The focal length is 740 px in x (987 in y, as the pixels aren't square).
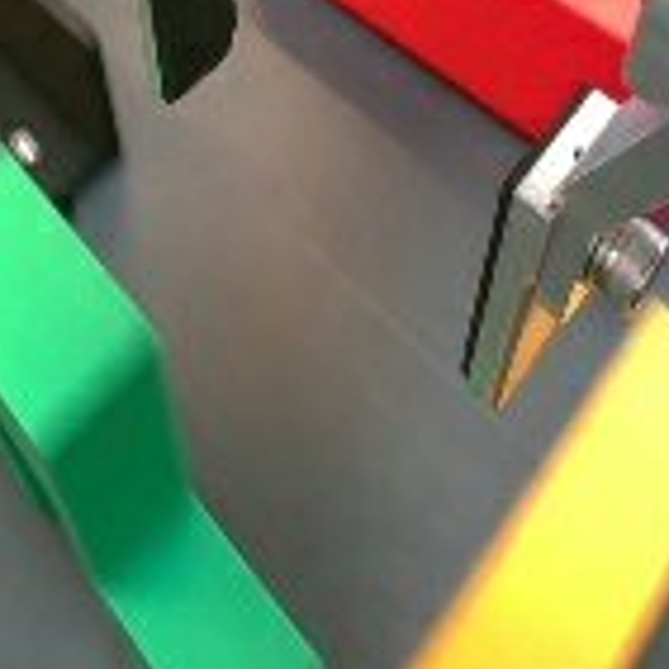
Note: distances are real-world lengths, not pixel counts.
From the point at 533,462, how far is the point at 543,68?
12.2 cm

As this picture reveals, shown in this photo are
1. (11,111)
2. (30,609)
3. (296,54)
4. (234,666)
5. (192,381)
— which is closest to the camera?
(234,666)

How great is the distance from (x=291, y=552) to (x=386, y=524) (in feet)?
0.10

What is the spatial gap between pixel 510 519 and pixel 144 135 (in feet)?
0.64

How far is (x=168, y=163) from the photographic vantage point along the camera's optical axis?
1.027 feet

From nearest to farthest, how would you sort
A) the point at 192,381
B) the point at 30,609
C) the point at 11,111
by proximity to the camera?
1. the point at 30,609
2. the point at 192,381
3. the point at 11,111

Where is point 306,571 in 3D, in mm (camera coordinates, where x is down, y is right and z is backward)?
(57, -9, -235)

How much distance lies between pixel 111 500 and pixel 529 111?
220 mm

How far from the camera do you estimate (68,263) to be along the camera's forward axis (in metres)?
0.16

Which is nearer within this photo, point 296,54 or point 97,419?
point 97,419

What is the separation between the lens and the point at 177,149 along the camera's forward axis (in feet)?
1.04

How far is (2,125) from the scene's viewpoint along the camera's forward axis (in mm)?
314

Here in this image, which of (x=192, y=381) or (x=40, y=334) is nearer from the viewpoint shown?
(x=40, y=334)

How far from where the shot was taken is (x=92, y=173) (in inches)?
12.02

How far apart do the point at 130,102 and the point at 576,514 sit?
232mm

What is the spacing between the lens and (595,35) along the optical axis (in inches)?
10.89

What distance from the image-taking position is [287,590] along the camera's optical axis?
23.2 centimetres

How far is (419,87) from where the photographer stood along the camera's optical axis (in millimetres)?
336

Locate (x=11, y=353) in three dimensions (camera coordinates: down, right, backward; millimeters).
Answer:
(3, -67, -149)

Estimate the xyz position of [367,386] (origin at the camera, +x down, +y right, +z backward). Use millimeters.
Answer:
(14, 12, -266)

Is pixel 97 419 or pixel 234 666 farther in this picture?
pixel 234 666

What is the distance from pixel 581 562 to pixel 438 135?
0.17 m

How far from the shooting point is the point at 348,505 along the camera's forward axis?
24.6cm
